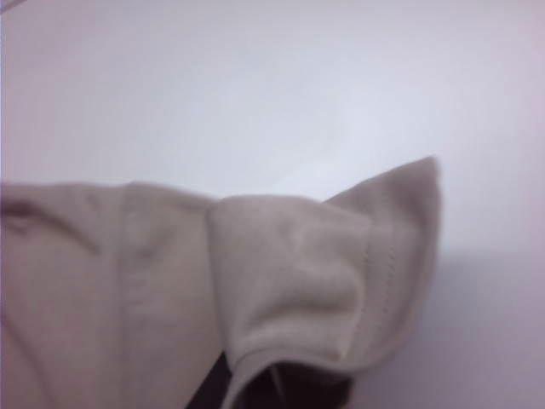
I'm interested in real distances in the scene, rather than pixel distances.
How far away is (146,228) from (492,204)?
6.89 inches

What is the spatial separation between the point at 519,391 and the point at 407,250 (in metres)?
0.067

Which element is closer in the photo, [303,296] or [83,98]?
[303,296]

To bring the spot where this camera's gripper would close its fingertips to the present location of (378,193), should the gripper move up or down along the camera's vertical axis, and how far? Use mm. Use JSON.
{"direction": "up", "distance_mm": 42}

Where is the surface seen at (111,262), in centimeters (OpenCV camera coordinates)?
(-9.5, 3.4, 22.3)

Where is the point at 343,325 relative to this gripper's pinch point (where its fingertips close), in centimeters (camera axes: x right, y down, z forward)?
(3.8, 1.7, 7.5)

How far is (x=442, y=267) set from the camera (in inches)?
6.60

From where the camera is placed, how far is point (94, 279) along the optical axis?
226 millimetres

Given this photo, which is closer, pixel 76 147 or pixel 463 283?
pixel 463 283

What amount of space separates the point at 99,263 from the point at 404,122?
0.605 ft

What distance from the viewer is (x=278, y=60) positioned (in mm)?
214

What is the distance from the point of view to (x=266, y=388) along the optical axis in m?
0.081

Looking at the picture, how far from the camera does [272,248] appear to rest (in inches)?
7.16

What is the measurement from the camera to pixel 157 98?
238 mm

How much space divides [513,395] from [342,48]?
6.76 inches

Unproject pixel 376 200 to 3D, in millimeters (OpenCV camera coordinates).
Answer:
(47, -1, 181)

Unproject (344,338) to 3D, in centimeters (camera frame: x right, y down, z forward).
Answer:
(2.9, 5.9, 17.0)

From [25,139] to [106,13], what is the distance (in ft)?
0.344

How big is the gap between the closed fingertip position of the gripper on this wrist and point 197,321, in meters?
0.110

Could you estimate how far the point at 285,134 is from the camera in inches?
7.98

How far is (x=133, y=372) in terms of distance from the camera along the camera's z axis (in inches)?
8.06

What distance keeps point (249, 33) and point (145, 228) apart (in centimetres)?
12.7

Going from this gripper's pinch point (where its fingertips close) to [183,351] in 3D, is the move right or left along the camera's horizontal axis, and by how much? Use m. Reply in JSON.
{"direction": "left", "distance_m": 0.039}

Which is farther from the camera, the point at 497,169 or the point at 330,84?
the point at 330,84

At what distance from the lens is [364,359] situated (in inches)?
6.61

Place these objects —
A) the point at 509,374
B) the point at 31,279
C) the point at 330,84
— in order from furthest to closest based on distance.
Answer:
the point at 31,279 → the point at 330,84 → the point at 509,374

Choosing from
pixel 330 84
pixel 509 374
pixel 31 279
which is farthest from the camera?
pixel 31 279
